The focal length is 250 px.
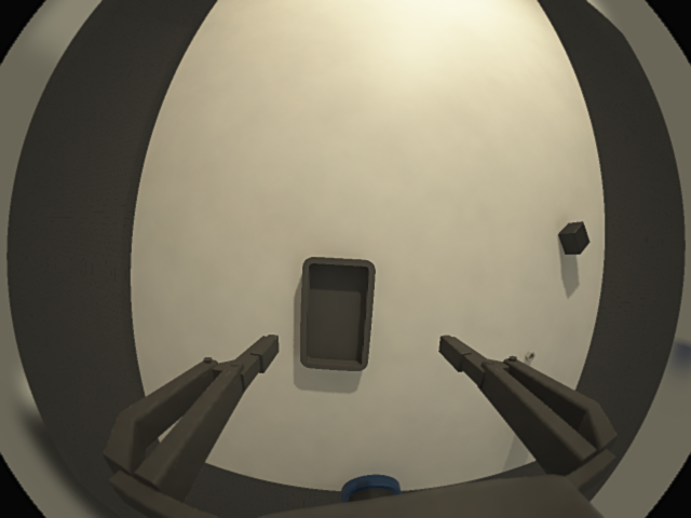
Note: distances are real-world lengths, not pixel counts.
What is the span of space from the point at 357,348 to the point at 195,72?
0.431m

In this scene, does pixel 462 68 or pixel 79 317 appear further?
pixel 79 317

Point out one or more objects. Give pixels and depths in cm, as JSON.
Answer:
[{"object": "nut", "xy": [529, 354], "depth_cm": 24.3}, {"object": "cube", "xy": [573, 237], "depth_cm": 21.6}, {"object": "tray", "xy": [336, 313], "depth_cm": 24.5}]

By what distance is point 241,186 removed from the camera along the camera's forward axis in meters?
0.244

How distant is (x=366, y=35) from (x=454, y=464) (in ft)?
2.075

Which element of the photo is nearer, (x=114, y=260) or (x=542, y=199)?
(x=542, y=199)

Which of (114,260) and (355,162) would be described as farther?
(114,260)

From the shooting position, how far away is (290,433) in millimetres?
253

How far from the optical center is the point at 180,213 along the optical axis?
9.64 inches

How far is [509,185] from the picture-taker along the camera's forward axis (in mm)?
243

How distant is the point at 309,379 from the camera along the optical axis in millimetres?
250

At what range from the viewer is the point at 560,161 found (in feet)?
0.791

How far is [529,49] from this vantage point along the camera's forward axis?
234 mm

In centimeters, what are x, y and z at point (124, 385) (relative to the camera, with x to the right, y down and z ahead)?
(-132.7, 76.2, 91.0)

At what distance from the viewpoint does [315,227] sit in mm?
245

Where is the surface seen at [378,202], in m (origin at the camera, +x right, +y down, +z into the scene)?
(0.033, -0.058, 0.244)

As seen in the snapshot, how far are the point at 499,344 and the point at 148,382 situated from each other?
49.1 cm

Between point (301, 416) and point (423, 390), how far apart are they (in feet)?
0.488
